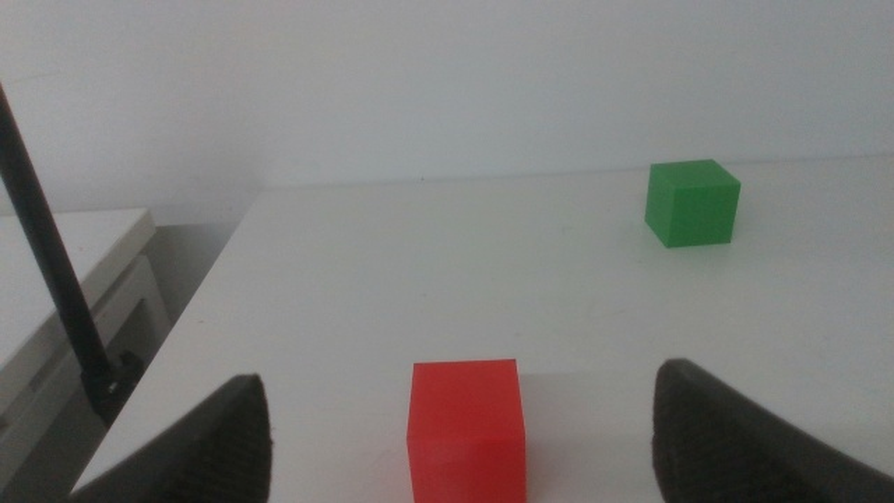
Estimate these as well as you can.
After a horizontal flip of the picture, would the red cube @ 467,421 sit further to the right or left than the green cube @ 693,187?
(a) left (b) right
b
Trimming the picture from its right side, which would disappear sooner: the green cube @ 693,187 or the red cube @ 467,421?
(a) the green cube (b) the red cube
a
